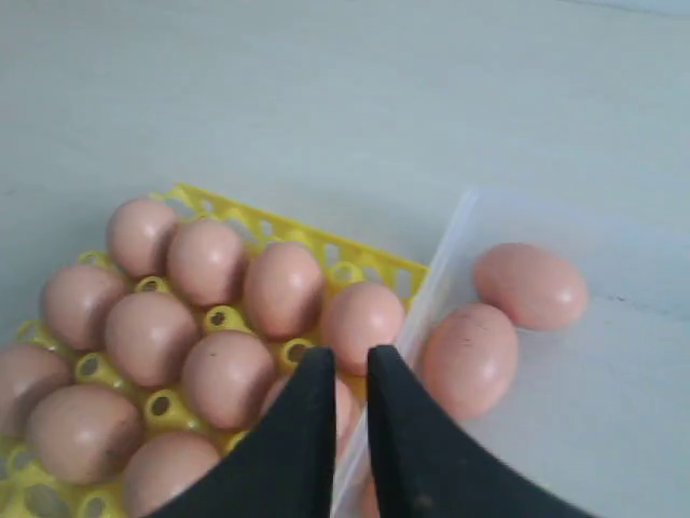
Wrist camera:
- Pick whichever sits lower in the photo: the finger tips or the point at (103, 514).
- the point at (103, 514)
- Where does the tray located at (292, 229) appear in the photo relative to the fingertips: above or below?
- above
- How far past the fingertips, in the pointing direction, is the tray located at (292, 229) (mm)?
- 194 mm
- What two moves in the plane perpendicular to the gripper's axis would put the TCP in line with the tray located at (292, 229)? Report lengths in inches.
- left 1.1 in, down 1.2 in
